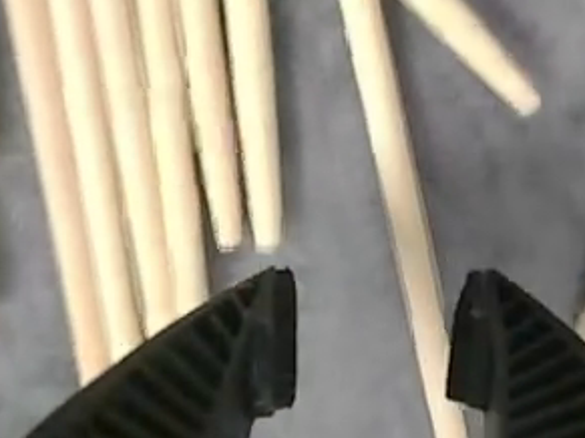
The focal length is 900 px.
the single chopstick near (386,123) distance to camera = 0.138 m
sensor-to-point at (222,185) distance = 0.141 m
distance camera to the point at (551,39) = 0.132 m
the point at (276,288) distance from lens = 0.126 m
